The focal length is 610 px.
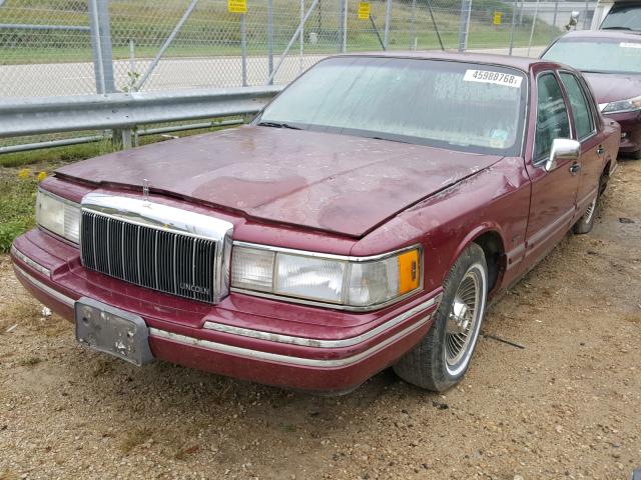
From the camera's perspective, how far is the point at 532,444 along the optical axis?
2645 mm

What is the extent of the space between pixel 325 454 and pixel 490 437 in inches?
29.2

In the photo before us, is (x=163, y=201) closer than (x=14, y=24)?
Yes

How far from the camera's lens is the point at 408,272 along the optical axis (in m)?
2.33

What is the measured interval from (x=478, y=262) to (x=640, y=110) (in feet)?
20.5

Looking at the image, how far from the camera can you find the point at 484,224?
2824 millimetres

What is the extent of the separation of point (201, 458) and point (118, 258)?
88cm

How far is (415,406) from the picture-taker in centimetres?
288

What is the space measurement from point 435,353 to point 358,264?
79cm

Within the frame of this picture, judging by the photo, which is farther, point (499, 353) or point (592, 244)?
point (592, 244)

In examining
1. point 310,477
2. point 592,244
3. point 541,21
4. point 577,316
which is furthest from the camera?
point 541,21

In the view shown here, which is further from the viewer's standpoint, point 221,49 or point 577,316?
point 221,49

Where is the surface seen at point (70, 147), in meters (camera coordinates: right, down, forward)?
(-2.83, -1.05, 6.91)

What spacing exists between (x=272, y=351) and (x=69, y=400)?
126cm

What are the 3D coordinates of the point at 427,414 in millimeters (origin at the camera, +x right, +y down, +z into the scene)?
(494, 810, 2826)

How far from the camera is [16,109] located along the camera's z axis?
16.4 feet

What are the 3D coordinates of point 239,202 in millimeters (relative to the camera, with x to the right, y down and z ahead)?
(-316, -147, 2393)

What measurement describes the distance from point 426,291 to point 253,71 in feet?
21.4

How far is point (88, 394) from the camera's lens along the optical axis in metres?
2.88

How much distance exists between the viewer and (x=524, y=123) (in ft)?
11.2

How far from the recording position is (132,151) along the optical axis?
3.25 metres

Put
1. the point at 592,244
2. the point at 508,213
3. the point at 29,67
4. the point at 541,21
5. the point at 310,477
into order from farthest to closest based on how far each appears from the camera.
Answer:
the point at 541,21
the point at 29,67
the point at 592,244
the point at 508,213
the point at 310,477

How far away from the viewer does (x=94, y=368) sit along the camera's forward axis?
3.09 metres
